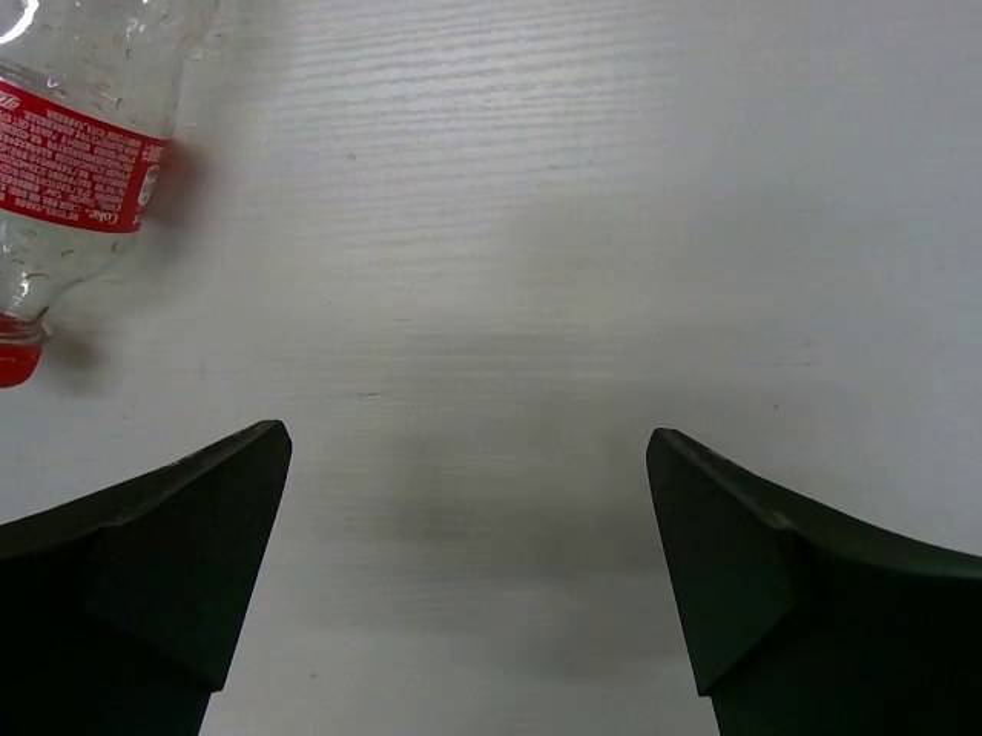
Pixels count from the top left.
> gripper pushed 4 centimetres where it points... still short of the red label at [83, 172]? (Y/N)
Y
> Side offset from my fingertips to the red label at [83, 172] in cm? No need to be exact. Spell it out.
left: eleven centimetres
